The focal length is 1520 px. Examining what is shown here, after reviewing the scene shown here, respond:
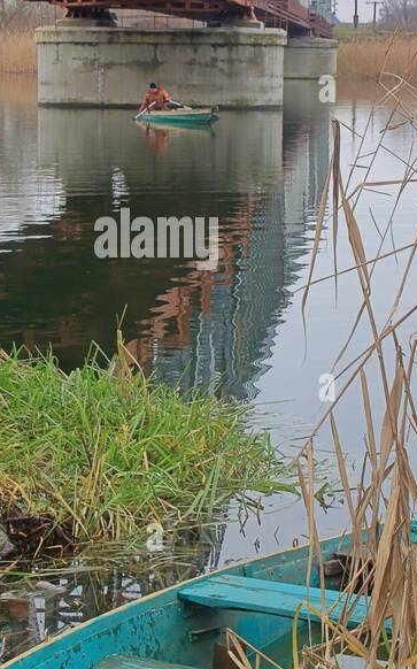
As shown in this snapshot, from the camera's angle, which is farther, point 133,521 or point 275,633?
point 133,521

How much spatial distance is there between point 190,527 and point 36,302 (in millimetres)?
6573

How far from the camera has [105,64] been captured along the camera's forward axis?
47.6 m

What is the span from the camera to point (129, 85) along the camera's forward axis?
4762cm

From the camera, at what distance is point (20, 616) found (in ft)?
22.4

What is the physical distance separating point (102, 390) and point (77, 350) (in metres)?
2.83

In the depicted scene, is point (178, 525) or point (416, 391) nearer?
point (178, 525)

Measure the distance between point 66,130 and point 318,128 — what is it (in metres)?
9.53

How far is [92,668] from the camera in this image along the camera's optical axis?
457 centimetres

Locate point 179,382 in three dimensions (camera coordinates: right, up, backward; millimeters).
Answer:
(-214, -352, -11271)

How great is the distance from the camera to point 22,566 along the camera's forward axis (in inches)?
293

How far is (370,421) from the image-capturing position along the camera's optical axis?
4.45 metres

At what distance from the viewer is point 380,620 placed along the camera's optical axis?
4214mm

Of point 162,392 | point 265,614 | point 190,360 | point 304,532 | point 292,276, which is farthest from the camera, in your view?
point 292,276

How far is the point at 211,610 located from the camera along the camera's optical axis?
5278 mm

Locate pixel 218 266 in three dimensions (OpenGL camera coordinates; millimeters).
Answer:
(116, 774, -17187)

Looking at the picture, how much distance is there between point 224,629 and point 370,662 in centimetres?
110

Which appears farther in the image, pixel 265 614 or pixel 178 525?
pixel 178 525

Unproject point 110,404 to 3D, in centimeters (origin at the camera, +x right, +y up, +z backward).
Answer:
(-58, -41, -909)

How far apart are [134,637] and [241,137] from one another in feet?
110

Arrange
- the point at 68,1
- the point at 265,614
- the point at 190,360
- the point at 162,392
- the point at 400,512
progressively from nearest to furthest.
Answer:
1. the point at 400,512
2. the point at 265,614
3. the point at 162,392
4. the point at 190,360
5. the point at 68,1

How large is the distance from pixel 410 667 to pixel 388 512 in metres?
0.49

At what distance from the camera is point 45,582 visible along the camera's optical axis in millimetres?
7258
